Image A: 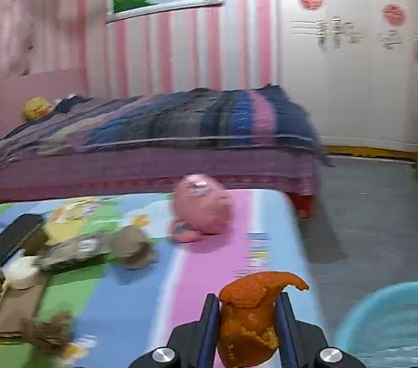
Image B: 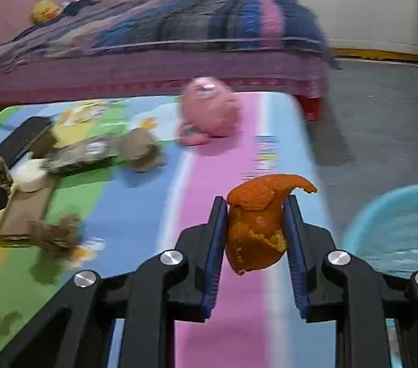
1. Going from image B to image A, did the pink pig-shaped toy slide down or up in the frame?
Down
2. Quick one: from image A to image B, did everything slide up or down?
Up
